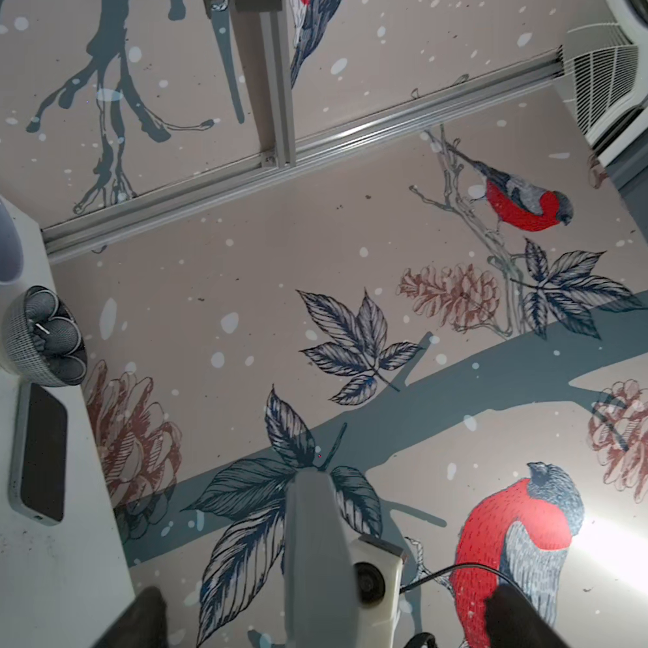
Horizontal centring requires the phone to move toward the right.
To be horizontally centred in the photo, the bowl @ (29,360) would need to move right.
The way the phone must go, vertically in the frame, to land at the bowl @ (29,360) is up.
